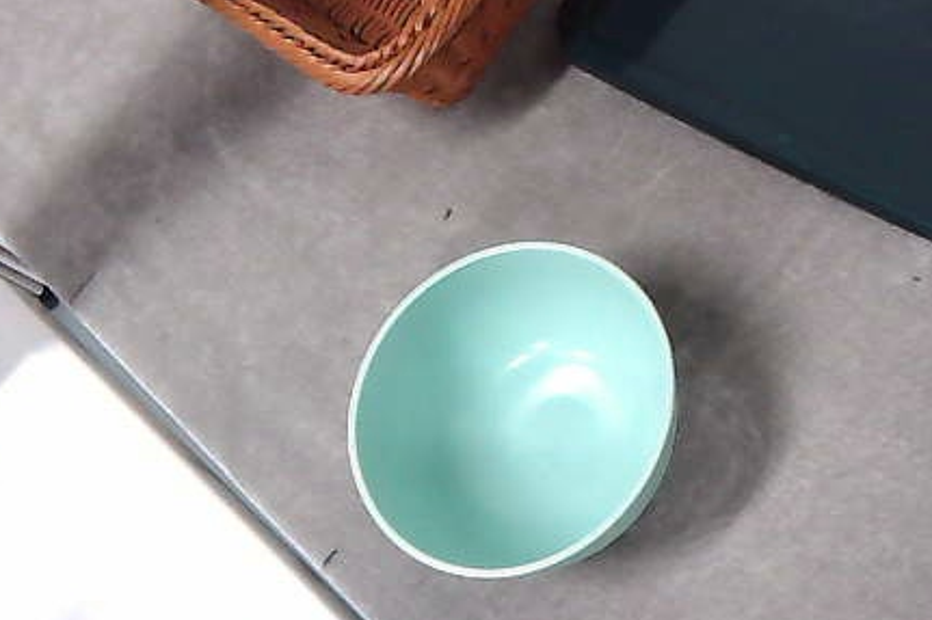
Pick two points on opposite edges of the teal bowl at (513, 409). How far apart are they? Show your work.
Actual span: about 11.7 cm
Opposite edges: (513, 245), (513, 575)
Span in pixels = 575 - 245 = 330 px
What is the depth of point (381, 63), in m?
0.383
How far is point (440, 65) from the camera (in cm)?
41.2
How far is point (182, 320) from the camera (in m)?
0.472
